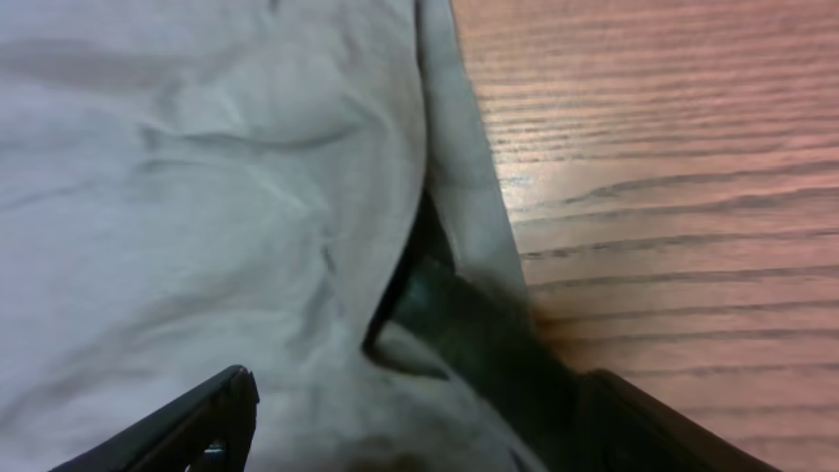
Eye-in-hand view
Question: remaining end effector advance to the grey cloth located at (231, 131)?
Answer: Approximately 0.101 meters.

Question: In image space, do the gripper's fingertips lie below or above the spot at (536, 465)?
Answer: Above.

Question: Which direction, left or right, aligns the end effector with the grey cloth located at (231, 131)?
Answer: Left.

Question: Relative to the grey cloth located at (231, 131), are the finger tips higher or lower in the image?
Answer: Lower.

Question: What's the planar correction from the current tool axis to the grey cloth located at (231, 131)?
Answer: 0.075 meters to the left, then 0.038 meters up.

